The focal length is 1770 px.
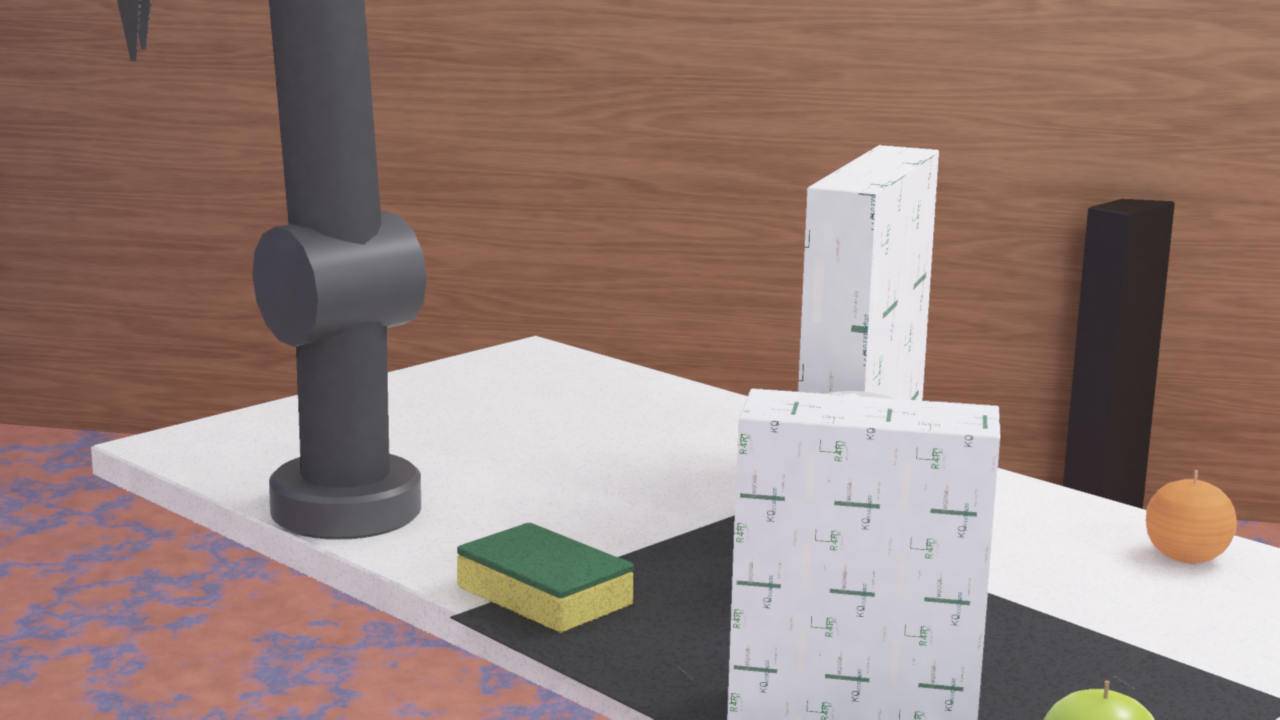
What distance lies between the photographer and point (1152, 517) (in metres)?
1.352

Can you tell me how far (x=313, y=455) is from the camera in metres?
1.383

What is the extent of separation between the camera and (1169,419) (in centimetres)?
382.7

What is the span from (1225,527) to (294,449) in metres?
0.787

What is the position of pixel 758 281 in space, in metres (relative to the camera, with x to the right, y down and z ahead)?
(0.261, -0.173, 3.903)

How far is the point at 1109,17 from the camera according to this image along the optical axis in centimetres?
362.3

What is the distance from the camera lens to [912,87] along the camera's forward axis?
3.731 meters

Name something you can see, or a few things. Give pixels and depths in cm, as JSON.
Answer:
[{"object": "box", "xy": [860, 557], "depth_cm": 103.8}]

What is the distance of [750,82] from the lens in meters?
3.787

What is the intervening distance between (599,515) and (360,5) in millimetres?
442

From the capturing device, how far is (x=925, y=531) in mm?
1026

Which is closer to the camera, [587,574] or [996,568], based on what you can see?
[587,574]

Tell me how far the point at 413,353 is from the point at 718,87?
0.941m

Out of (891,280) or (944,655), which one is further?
(891,280)

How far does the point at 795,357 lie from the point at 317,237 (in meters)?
2.676

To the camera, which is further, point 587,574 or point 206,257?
point 206,257

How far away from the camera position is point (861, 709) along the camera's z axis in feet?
3.490

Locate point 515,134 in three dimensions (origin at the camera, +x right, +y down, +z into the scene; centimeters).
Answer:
(-27.4, -49.7, 390.8)
